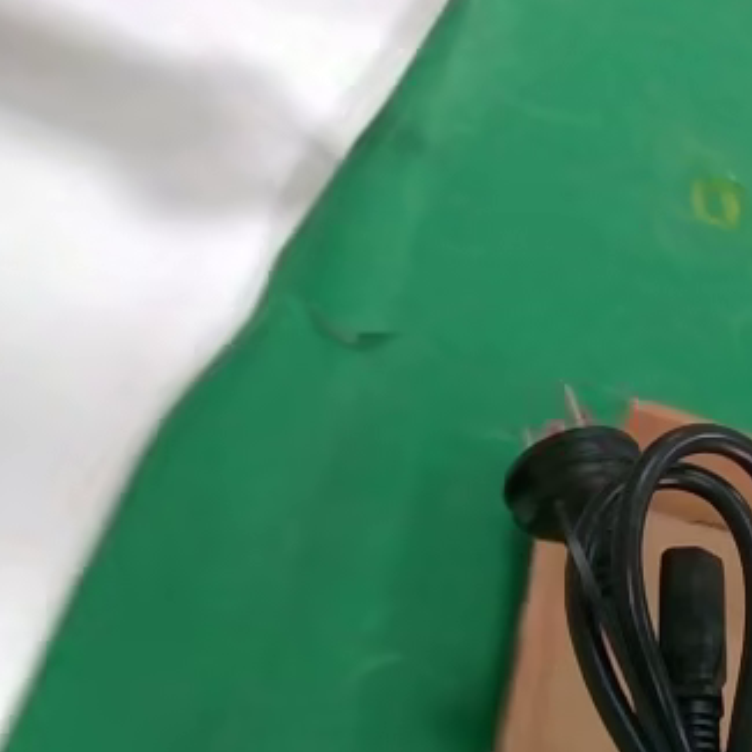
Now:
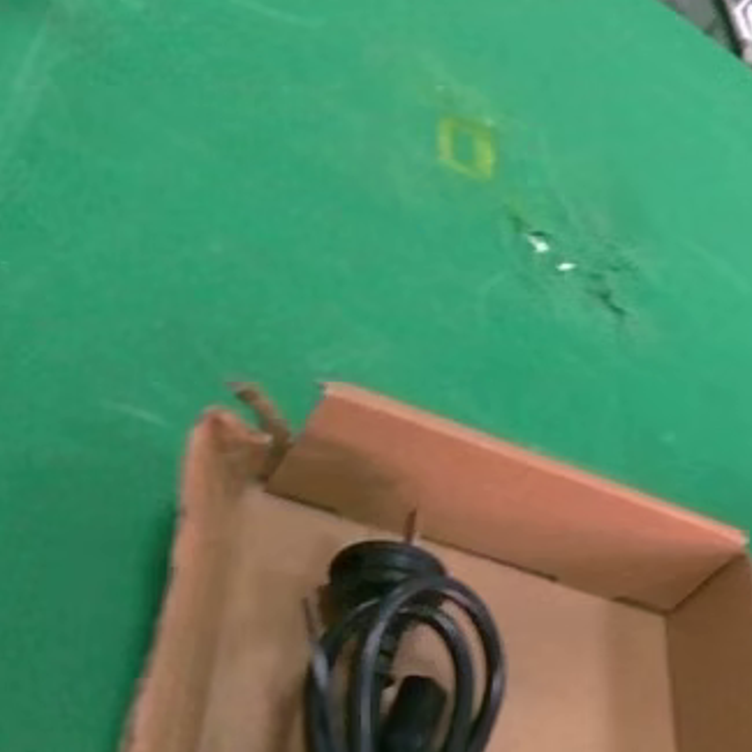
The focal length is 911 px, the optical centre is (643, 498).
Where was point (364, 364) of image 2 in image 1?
[648, 388]
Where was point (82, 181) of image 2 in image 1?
[447, 267]
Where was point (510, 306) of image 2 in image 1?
out of view
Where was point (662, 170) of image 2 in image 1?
out of view
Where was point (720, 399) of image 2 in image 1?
out of view
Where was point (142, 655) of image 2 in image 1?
[510, 604]
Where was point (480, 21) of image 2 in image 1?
[722, 93]
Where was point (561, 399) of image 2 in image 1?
out of view
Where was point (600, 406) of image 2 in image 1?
out of view
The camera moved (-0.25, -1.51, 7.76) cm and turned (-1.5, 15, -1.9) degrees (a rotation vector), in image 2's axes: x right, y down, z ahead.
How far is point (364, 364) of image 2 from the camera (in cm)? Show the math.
Match in image 1: (648, 388)
Lens distortion: small
Corrected for the turn = (648, 388) rotated by (1.5, -15, 1.9) degrees = (408, 356)
Disparity in x = 408 − 364 = 44 px
Pixels from centre = 408 − 643 = -235 px
Depth = (focal length × move right − pixels from centre × move ahead) ÷ disparity = (911 × (-0.25) − (-235) × 7.76) ÷ 44 = (-227.75 − (-1823.6)) ÷ 44 = 1595.85 ÷ 44 = 36.3 cm
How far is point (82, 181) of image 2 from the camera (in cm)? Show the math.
Match in image 1: (447, 267)
Lens distortion: too large to triangulate
Depth by eye ≈ 31.2 cm
